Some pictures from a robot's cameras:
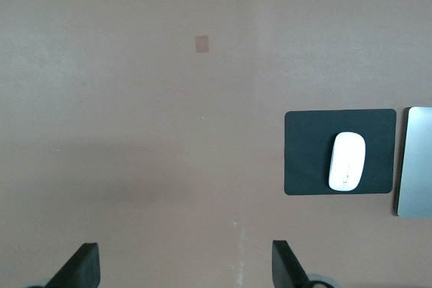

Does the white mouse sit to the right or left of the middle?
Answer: right
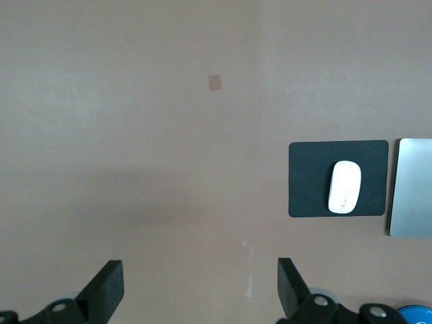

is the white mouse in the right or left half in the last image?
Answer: right
